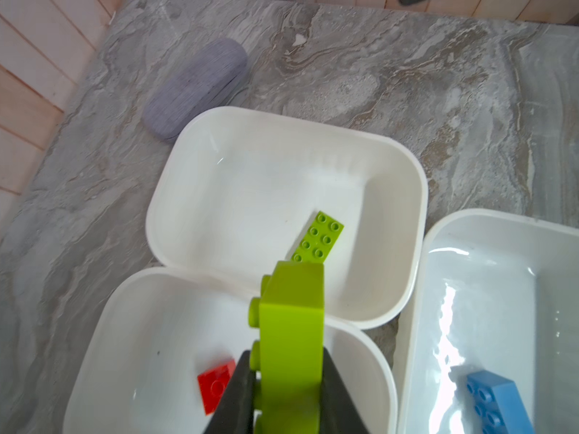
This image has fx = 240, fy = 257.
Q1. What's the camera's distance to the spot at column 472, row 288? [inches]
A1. 9.7in

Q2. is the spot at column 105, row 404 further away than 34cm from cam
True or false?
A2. false

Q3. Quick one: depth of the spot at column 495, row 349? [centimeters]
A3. 23.1cm

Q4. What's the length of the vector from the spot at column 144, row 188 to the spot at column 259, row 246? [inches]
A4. 6.8in

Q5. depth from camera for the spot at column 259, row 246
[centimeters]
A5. 27.4cm

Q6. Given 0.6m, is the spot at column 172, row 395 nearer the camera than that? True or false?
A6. true

